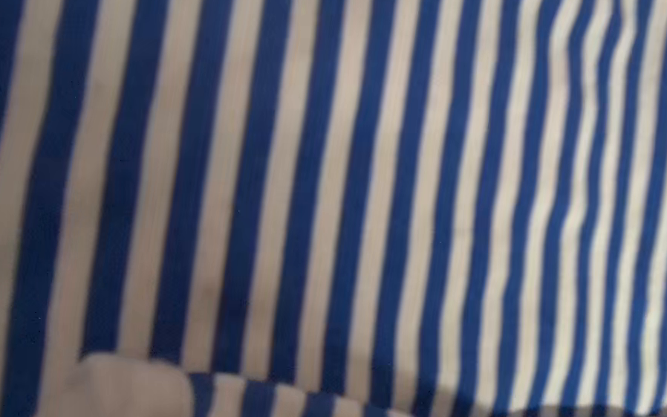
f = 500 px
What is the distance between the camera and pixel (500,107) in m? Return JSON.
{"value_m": 0.110}
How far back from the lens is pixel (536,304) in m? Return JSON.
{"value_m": 0.107}
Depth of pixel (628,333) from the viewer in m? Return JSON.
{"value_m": 0.112}
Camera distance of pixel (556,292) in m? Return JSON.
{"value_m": 0.108}
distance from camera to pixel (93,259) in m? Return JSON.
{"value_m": 0.089}
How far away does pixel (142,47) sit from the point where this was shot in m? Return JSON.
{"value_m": 0.095}
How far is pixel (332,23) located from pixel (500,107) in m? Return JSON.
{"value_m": 0.039}
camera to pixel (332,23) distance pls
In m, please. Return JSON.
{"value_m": 0.103}
